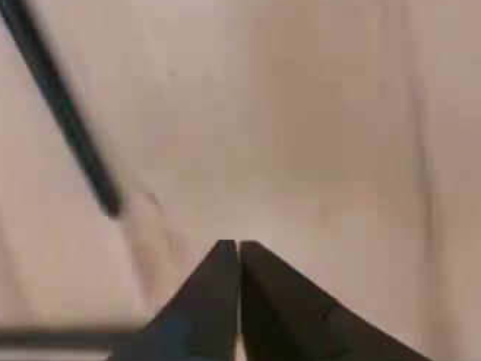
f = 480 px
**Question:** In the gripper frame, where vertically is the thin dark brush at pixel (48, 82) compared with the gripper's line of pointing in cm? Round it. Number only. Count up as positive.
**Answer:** 4

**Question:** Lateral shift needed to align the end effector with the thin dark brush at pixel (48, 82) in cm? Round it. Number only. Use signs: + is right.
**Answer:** -5

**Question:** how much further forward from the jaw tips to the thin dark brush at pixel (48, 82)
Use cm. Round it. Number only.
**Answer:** 5

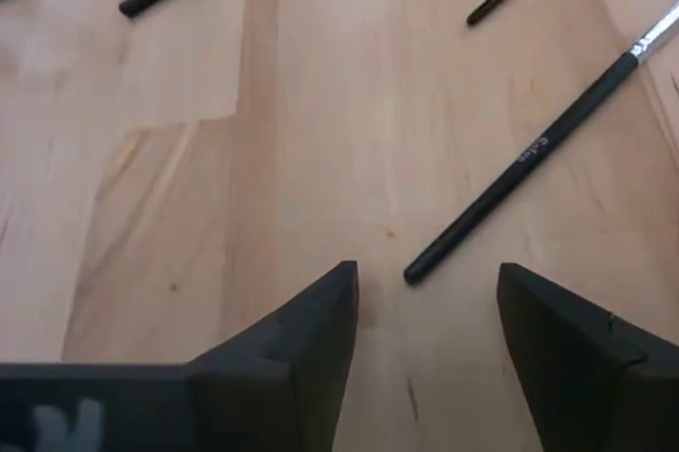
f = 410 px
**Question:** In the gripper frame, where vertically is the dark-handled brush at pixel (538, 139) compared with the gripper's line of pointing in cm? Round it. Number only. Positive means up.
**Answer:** 4

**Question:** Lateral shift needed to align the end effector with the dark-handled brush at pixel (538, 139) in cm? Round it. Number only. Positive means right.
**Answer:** 3

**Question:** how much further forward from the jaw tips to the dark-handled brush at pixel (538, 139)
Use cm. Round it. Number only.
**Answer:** 3

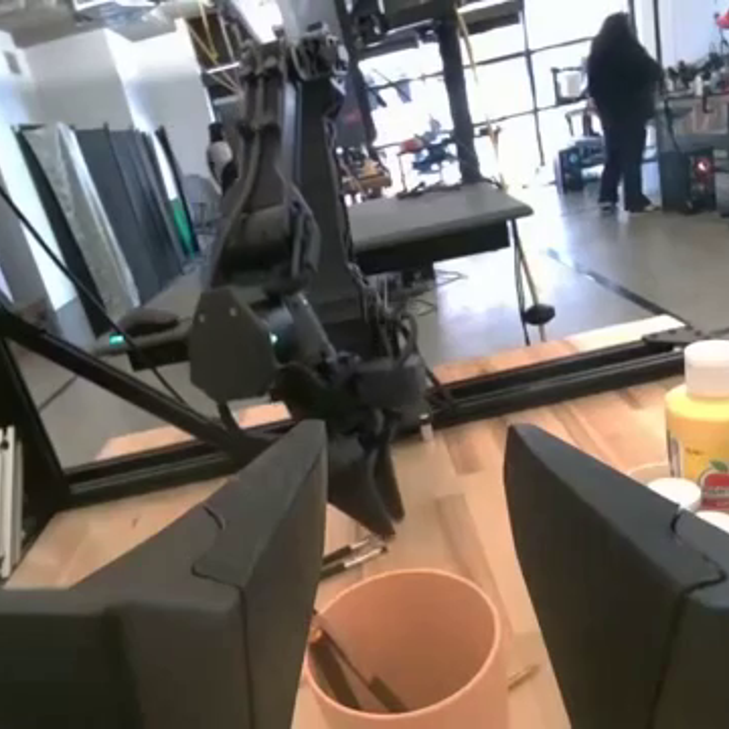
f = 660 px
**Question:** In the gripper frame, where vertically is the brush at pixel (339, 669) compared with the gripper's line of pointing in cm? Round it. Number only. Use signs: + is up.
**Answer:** -16

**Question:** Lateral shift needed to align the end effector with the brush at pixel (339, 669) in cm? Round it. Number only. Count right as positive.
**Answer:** -2

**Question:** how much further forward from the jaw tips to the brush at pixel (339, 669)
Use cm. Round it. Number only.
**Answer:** 12

